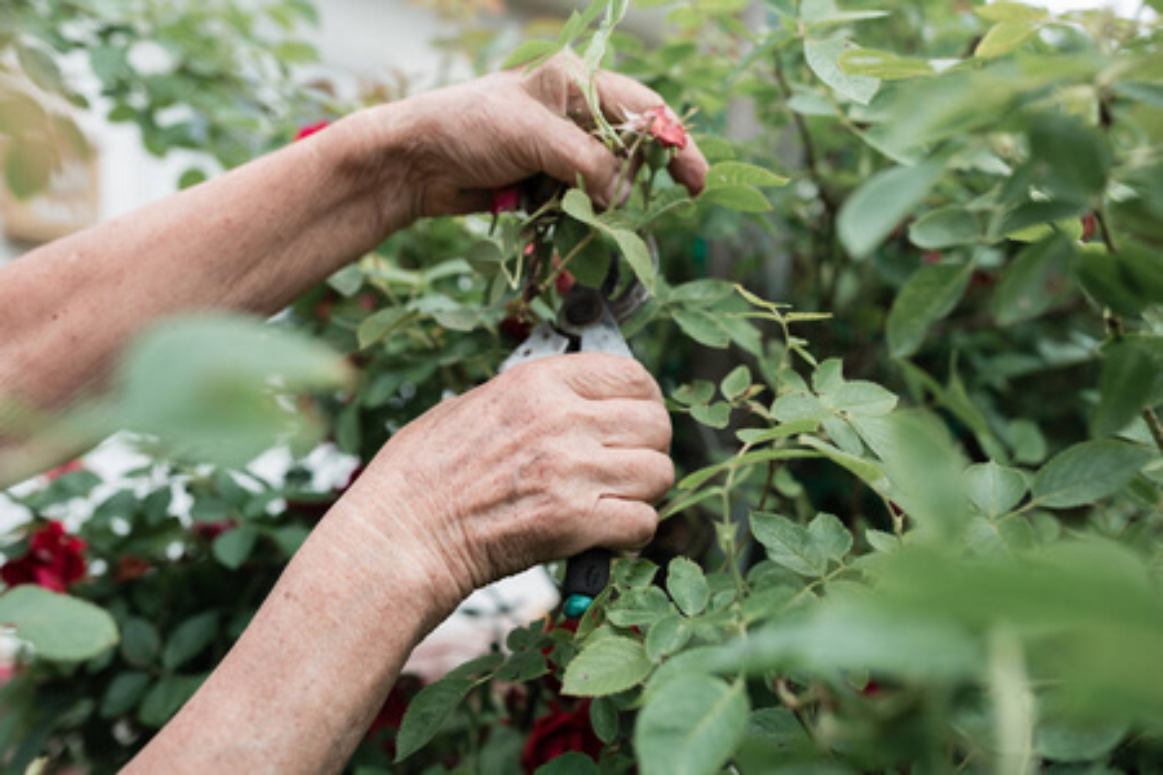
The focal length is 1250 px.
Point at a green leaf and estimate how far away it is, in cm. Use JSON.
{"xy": [220, 386], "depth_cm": 28.9}
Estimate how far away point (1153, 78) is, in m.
0.41
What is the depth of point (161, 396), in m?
0.29
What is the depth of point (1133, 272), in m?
0.42
